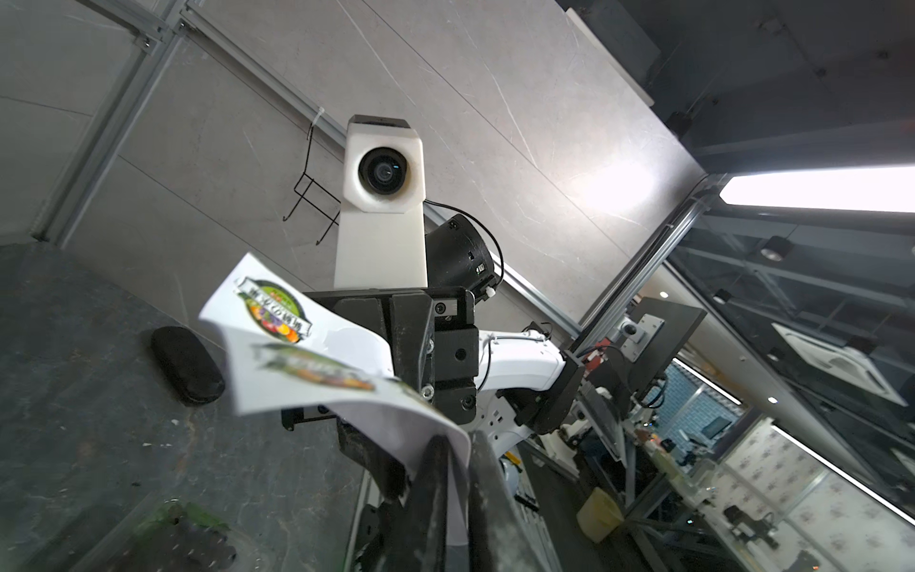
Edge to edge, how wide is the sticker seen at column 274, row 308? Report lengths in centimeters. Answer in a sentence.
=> The sticker seen at column 274, row 308 measures 1.2cm across.
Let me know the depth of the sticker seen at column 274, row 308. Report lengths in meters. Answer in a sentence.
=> The sticker seen at column 274, row 308 is at a depth of 0.082m.
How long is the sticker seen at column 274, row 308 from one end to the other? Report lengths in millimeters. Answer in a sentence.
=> Measured along its longest side, the sticker seen at column 274, row 308 is about 19mm.
